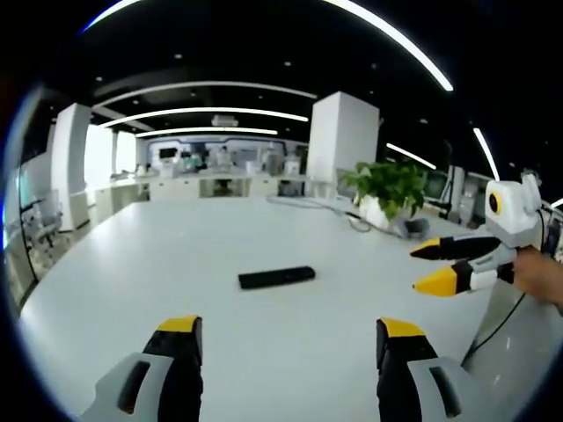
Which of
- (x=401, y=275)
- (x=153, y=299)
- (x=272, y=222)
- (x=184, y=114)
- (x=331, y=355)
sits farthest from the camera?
(x=184, y=114)

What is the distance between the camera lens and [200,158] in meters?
3.792

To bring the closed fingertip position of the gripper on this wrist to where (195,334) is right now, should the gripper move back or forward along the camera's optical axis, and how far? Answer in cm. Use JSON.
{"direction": "back", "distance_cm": 4.7}

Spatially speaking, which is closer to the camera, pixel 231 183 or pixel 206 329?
pixel 206 329

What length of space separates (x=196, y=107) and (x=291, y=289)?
497.3 cm

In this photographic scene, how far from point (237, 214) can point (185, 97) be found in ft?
13.801

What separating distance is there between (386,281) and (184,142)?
5435 mm

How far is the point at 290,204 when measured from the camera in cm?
101.9

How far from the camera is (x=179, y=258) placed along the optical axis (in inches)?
14.86

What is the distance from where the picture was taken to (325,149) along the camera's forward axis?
3.343 metres

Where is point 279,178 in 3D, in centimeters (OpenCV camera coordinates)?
(-20.7, -81.2, 305.3)

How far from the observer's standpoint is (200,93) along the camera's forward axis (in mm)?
2963

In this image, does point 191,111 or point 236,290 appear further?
point 191,111

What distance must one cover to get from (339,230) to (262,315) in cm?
47.6

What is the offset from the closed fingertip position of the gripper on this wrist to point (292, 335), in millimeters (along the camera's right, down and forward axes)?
(4, 98, 105)

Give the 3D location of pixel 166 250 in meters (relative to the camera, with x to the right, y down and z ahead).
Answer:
(-0.320, 0.058, 0.402)

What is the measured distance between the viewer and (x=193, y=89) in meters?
2.702

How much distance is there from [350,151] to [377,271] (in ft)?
10.541

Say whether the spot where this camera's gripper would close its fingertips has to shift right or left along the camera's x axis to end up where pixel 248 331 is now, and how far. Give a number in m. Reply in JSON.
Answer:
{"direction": "left", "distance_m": 0.057}

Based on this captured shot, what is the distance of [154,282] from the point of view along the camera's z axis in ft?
0.912

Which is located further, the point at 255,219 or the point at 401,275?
the point at 255,219

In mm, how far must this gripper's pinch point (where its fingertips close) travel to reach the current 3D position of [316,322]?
166

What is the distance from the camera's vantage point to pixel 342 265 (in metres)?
0.430

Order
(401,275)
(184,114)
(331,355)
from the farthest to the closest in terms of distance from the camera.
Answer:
(184,114) → (401,275) → (331,355)

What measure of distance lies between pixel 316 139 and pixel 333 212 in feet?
10.549

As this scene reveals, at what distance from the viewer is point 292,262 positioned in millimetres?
425

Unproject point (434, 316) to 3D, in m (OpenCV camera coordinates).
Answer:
(0.269, 0.169, 0.248)
